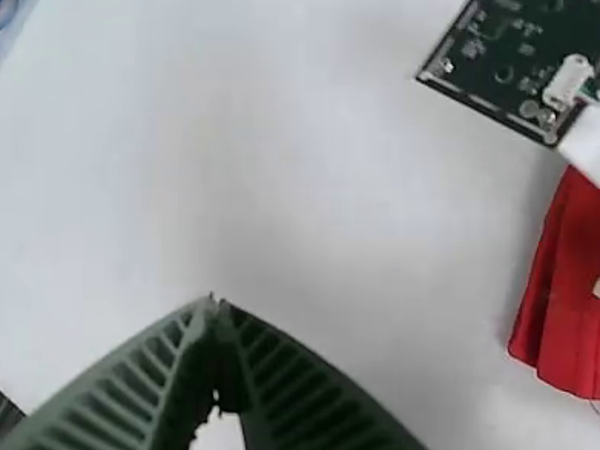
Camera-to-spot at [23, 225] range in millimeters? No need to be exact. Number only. 393
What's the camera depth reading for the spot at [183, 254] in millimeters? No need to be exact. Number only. 351
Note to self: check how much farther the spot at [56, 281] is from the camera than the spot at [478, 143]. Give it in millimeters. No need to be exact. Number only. 63
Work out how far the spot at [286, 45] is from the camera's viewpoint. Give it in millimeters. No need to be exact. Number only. 361
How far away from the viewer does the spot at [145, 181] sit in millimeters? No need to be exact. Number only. 371
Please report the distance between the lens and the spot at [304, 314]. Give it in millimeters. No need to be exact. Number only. 320
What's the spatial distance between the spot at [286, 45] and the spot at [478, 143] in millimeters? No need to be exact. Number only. 115
